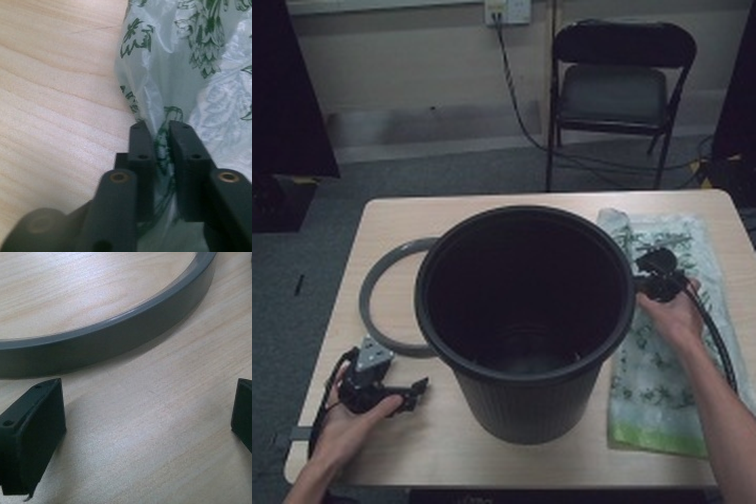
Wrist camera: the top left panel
Q1. i need the depth for the surface at <108, 183>
No need to be exact. Answer in a sentence.
A1. In camera coordinates, the surface at <108, 183> has a depth of 7 cm.

Q2. i need the depth for the surface at <249, 35>
No need to be exact. Answer in a sentence.
A2. In camera coordinates, the surface at <249, 35> has a depth of 12 cm.

Q3. i need the depth for the surface at <127, 194>
No need to be exact. Answer in a sentence.
A3. In camera coordinates, the surface at <127, 194> has a depth of 6 cm.

Q4. i need the depth for the surface at <193, 169>
No need to be exact. Answer in a sentence.
A4. In camera coordinates, the surface at <193, 169> has a depth of 7 cm.

Q5. i need the depth for the surface at <65, 42>
No need to be exact. Answer in a sentence.
A5. In camera coordinates, the surface at <65, 42> has a depth of 15 cm.

Q6. i need the depth for the surface at <213, 173>
No need to be exact. Answer in a sentence.
A6. In camera coordinates, the surface at <213, 173> has a depth of 7 cm.

Q7. what depth is the surface at <107, 88> at
No need to be exact. Answer in a sentence.
A7. The depth of the surface at <107, 88> is 13 cm.

